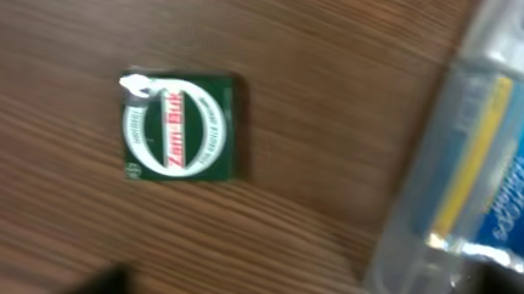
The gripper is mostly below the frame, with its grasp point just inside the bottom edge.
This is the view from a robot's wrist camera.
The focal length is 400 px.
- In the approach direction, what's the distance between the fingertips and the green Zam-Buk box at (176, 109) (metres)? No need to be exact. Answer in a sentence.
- Moving straight along its axis, the tool tip reaches the level of the green Zam-Buk box at (176, 109) after 0.13m.
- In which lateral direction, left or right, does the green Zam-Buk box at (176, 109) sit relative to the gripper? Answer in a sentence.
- From the hand's current position, the green Zam-Buk box at (176, 109) is to the left.
